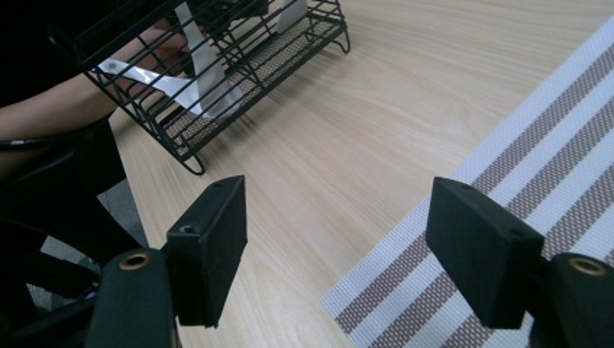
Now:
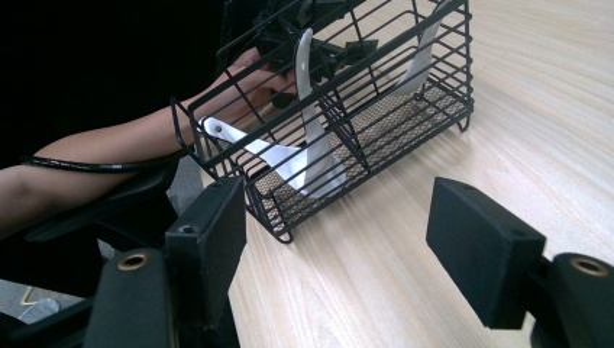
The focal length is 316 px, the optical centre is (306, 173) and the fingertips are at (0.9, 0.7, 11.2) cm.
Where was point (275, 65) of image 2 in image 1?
[172, 23]
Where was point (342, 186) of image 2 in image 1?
[238, 102]
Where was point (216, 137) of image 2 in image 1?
[110, 73]
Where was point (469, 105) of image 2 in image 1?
[342, 21]
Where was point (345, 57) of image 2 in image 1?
[237, 7]
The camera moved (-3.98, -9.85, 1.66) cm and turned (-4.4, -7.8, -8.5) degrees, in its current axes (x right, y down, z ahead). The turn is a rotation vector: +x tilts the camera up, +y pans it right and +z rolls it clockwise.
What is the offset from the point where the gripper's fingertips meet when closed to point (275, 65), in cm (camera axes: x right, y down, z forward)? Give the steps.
Match in image 1: (172, 23)
Lens distortion: small
Without the rotation = (172, 23) rotated by (4.4, 7.8, 8.5) degrees = (241, -16)
Parallax in y = -16 - 65 = -81 px
Pixels from centre = -16 - 173 = -189 px
Depth = (focal length · move down - pixels from centre · move ahead) / parallax = (316 · (-9.85) - (-189) · 1.66) / (-81) = (-3112.6 - (-313.74)) / (-81) = -2798.86 / (-81) = 34.6 cm
Right of the camera = (x - centre x) · depth / focal length = (275 - 306) · 34.6 / 316 = -3.4 cm
Down from the camera = (y - centre y) · depth / focal length = (65 - 173) · 34.6 / 316 = -11.8 cm
From the fingertips = (right, down, depth) - fingertips = (-3.4, -11.8, 34.6) - (0.9, 0.7, 11.2) = (-4.3, -12.5, 23.4) cm
Would closing now pinch that exact spot? no
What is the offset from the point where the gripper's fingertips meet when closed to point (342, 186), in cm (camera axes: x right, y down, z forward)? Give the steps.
Match in image 1: (238, 102)
Lens distortion: small
Without the rotation = (238, 102) rotated by (4.4, 7.8, 8.5) degrees = (294, 71)
Parallax in y = 71 - 186 = -115 px
Pixels from centre = 71 - 173 = -102 px
Depth = (focal length · move down - pixels from centre · move ahead) / parallax = (316 · (-9.85) - (-102) · 1.66) / (-115) = (-3112.6 - (-169.32)) / (-115) = -2943.28 / (-115) = 25.6 cm
Right of the camera = (x - centre x) · depth / focal length = (342 - 306) · 25.6 / 316 = 2.9 cm
Down from the camera = (y - centre y) · depth / focal length = (186 - 173) · 25.6 / 316 = 1.1 cm
From the fingertips = (right, down, depth) - fingertips = (2.9, 1.1, 25.6) - (0.9, 0.7, 11.2) = (2.0, 0.4, 14.4) cm
Would closing now pinch that exact spot? no
